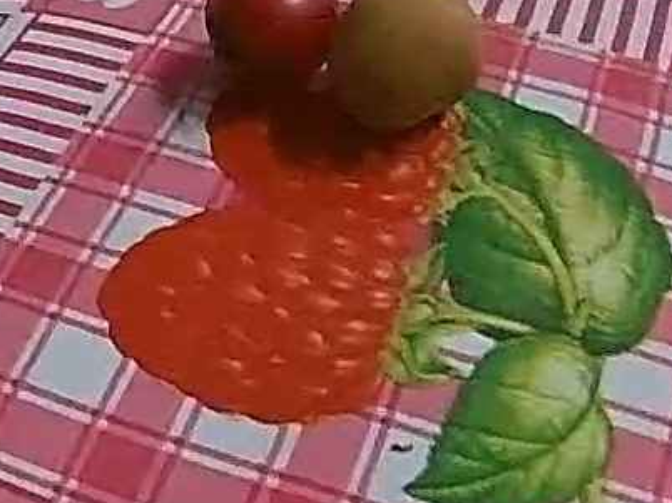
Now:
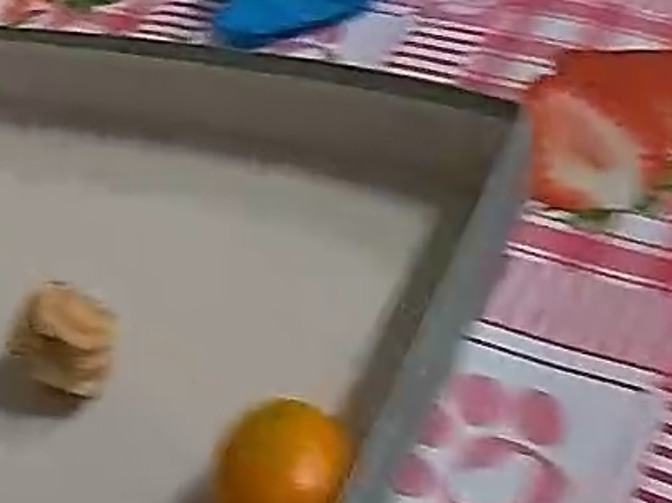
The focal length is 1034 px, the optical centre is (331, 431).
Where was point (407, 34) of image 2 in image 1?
out of view
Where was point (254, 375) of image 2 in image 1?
out of view
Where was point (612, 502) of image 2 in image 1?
out of view
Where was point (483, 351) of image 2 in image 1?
out of view
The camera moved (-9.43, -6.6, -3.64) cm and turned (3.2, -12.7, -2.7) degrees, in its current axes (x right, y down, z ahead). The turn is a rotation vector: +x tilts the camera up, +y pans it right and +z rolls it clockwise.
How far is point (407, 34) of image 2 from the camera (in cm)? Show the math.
In image 1: out of view, so can't triangulate
Depth ≈ 33.5 cm
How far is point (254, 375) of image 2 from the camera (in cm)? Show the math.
In image 1: out of view, so can't triangulate
Depth ≈ 26.3 cm
